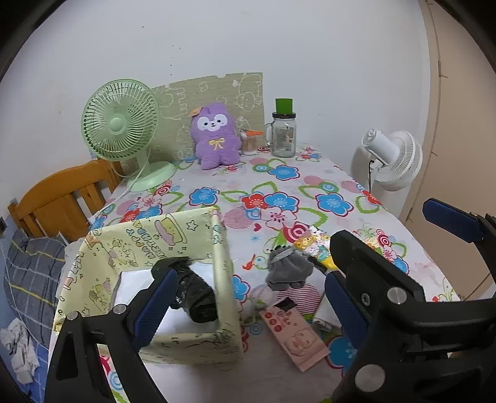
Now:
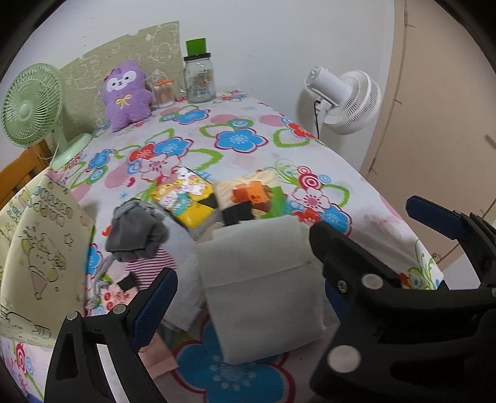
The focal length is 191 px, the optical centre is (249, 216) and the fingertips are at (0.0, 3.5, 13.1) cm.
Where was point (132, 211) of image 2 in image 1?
[293, 255]
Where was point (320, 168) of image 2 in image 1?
[389, 230]
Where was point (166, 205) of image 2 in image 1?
[311, 253]
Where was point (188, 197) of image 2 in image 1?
[326, 249]
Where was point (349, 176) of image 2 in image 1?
[405, 236]
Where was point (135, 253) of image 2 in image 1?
[291, 284]
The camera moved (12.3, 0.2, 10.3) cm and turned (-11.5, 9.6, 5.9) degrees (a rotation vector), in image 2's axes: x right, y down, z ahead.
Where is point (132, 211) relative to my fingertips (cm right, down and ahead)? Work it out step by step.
Same point in image 1: (293, 255)
Lens distortion: too large to triangulate
Depth by eye ≈ 15.0 cm
Right of the camera ≈ -10.7 cm
Down from the camera ≈ -0.5 cm
From the fingertips = (right, down, depth) − fingertips = (-10.7, -0.5, 15.0) − (0.0, 3.5, 13.1) = (-10.7, -4.0, 1.9) cm
Between the fingers? no
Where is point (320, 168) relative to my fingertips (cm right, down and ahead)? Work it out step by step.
Same point in image 1: (389, 230)
Lens distortion: too large to triangulate
Depth by eye ≈ 23.6 cm
Right of the camera ≈ 9.4 cm
Down from the camera ≈ -6.5 cm
From the fingertips = (right, down, depth) − fingertips = (9.4, -6.5, 23.6) − (0.0, 3.5, 13.1) = (9.4, -10.0, 10.5) cm
Between the fingers? no
